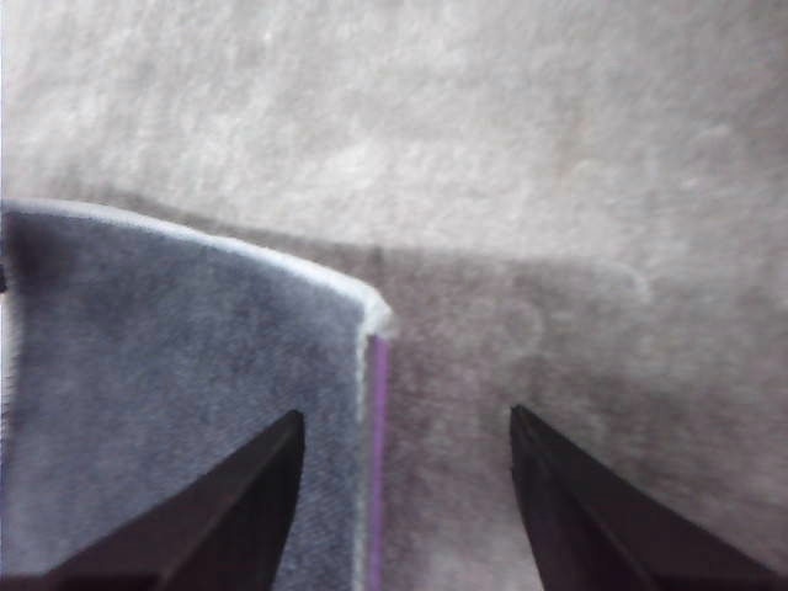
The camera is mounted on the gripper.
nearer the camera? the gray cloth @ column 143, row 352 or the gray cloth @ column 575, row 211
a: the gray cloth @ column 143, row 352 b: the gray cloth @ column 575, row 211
b
